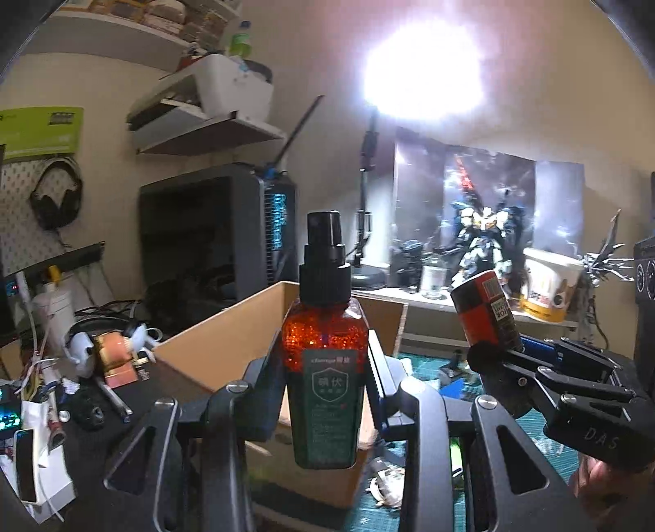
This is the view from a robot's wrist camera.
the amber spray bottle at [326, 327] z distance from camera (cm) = 9.6
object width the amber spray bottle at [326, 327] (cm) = 3.4
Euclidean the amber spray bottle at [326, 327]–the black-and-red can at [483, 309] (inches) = 3.7
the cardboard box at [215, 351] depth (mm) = 360
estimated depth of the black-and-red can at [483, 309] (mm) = 124
